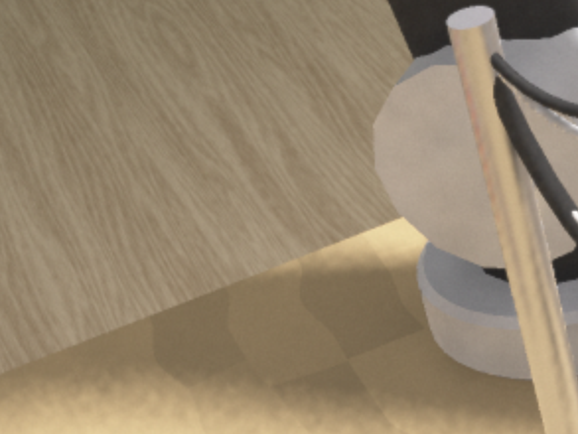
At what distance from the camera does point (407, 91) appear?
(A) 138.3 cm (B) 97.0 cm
B
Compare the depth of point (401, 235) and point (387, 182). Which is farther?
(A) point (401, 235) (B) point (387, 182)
A
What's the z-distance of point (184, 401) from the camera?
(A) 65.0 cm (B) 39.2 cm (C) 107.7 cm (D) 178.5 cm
C
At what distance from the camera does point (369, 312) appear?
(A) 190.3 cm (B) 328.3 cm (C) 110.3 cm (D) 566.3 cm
C
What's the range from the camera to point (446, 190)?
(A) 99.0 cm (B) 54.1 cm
A
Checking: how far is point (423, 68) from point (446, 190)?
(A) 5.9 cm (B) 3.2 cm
A
